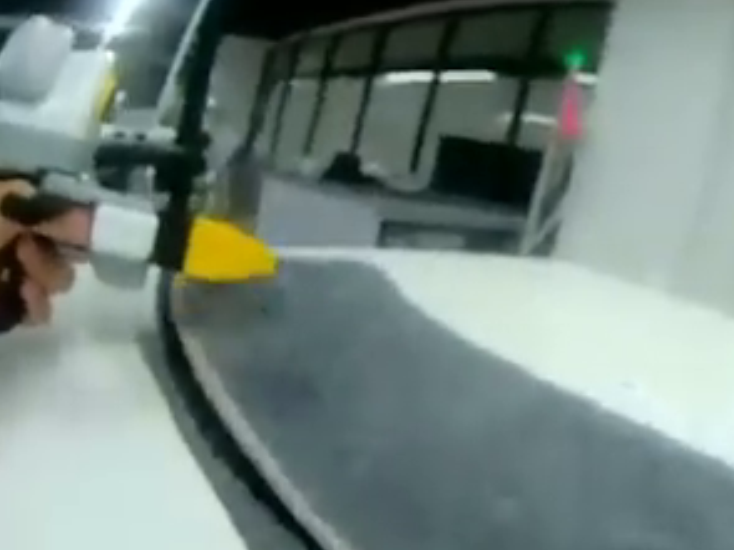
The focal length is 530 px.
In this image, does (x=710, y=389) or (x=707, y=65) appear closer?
(x=710, y=389)

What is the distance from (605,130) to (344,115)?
11.191 feet

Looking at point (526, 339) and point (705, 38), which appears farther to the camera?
point (705, 38)

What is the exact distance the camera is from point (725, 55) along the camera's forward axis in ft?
6.48

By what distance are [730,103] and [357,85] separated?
3.86 meters

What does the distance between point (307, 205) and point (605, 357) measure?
221.2cm

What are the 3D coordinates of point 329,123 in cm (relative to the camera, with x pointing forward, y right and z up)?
(559.9, -48.2, 161.8)

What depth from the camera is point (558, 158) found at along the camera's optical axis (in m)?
2.60

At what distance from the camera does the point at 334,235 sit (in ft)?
7.86

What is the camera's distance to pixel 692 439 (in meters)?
0.27

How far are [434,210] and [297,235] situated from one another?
684 mm

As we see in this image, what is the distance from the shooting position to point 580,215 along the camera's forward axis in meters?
2.57

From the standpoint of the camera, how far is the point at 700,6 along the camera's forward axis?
6.766 feet

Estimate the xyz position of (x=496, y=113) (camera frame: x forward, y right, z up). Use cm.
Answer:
(395.3, 93.9, 128.4)

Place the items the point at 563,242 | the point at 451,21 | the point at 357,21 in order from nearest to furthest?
the point at 563,242
the point at 451,21
the point at 357,21

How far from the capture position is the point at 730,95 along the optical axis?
2.07 m

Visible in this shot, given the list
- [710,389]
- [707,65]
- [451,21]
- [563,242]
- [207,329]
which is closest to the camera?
[207,329]

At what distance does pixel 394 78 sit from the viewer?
4894 millimetres

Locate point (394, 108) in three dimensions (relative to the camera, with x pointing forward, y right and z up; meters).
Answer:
(4.872, 0.177, 1.566)

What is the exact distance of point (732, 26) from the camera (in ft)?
6.35

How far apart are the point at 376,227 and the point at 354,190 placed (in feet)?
1.01

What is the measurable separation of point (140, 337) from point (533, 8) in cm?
420.5

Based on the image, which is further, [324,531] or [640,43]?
[640,43]
